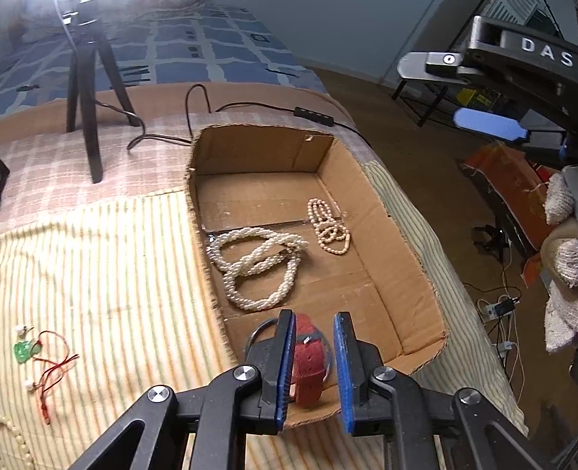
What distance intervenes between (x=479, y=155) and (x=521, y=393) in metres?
1.25

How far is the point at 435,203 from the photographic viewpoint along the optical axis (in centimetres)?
108.7

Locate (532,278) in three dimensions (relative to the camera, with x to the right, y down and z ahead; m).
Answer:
(1.234, 0.206, 1.019)

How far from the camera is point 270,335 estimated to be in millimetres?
215

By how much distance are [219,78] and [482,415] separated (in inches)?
23.61

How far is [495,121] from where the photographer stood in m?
0.15

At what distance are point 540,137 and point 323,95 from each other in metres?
0.49

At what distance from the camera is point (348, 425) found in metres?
0.06

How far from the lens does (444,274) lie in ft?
1.08

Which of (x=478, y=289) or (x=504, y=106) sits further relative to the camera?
(x=504, y=106)

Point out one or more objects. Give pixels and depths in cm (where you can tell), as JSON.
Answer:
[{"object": "cream bracelet", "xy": [12, 453]}, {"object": "pinkish bead strand", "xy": [328, 229]}, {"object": "red strap", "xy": [310, 366], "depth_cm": 15.4}, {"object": "green pendant", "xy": [25, 351]}, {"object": "brown cardboard box", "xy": [408, 279], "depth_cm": 24.3}, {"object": "cloth", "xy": [107, 279], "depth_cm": 20.3}]

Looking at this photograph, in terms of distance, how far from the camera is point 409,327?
23.9cm

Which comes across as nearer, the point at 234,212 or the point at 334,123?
the point at 234,212

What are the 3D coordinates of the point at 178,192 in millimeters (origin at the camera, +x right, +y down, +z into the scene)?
(-117, -45, 279)

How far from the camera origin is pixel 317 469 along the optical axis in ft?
0.53

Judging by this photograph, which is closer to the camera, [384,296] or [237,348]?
[237,348]

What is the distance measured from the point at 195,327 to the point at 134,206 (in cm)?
13.8

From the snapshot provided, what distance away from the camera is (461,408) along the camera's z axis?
0.05 meters
